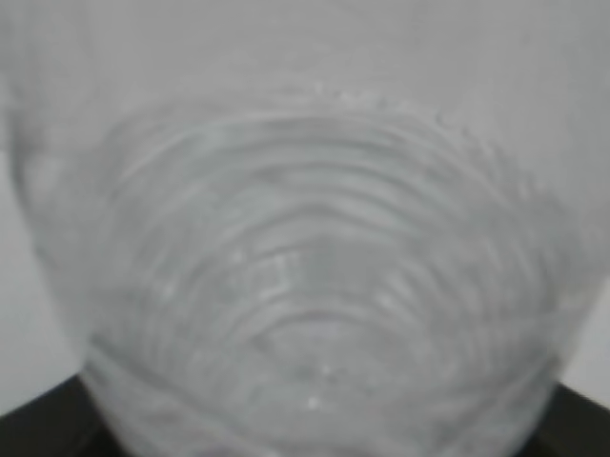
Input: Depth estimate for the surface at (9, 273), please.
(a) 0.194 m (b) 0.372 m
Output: (b)
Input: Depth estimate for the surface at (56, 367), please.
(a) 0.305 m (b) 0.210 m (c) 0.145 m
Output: (a)
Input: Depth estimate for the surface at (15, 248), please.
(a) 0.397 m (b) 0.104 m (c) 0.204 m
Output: (a)
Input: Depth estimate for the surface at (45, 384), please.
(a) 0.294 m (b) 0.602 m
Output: (a)
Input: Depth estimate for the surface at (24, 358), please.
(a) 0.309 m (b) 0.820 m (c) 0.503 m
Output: (a)
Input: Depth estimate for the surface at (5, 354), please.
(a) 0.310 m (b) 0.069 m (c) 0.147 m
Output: (a)
